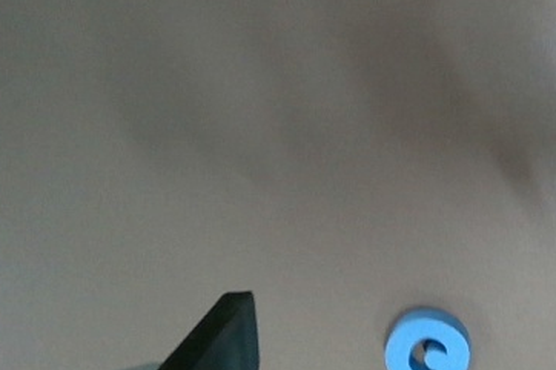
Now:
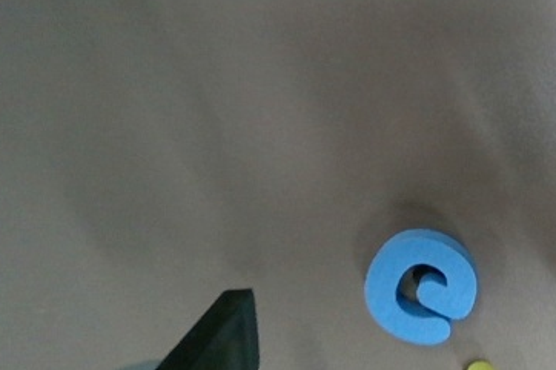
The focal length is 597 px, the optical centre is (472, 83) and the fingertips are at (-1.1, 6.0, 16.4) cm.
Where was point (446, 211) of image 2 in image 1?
[443, 295]
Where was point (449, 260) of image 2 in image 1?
[447, 334]
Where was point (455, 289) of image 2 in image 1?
[453, 355]
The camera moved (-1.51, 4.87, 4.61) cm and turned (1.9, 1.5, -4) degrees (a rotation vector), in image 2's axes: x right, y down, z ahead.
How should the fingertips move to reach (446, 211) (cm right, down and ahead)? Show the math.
Match in image 1: (443, 295)
Lens distortion: small
With the camera's turn undone = (443, 295) rotated by (-1.9, -1.5, 4) degrees = (411, 315)
Disparity in y = 315 - 211 = 104 px
Pixels from centre = 315 - 83 = 232 px
Depth = (focal length * move down - pixels from centre * move ahead) / disparity = (597 * 4.87 - 232 * 4.61) / 104 = (2907.39 - 1069.52) / 104 = 1837.87 / 104 = 17.7 cm
Right of the camera = (x - centre x) * depth / focal length = (446 - 472) * 17.7 / 597 = -0.8 cm
Down from the camera = (y - centre y) * depth / focal length = (211 - 83) * 17.7 / 597 = 3.8 cm
Offset = (right, down, depth) - fingertips = (-0.8, 3.8, 17.7) - (-1.1, 6.0, 16.4) = (0.3, -2.2, 1.3) cm
Between the fingers? no
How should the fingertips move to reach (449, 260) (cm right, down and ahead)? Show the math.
Match in image 1: (447, 334)
Lens distortion: small
With the camera's turn undone = (447, 334) rotated by (-1.9, -1.5, 4) degrees = (412, 355)
Disparity in y = 355 - 260 = 95 px
Pixels from centre = 355 - 83 = 272 px
Depth = (focal length * move down - pixels from centre * move ahead) / disparity = (597 * 4.87 - 272 * 4.61) / 95 = (2907.39 - 1253.92) / 95 = 1653.47 / 95 = 17.4 cm
Right of the camera = (x - centre x) * depth / focal length = (449 - 472) * 17.4 / 597 = -0.7 cm
Down from the camera = (y - centre y) * depth / focal length = (260 - 83) * 17.4 / 597 = 5.2 cm
Offset = (right, down, depth) - fingertips = (-0.7, 5.2, 17.4) - (-1.1, 6.0, 16.4) = (0.4, -0.8, 1.0) cm
Between the fingers? maybe
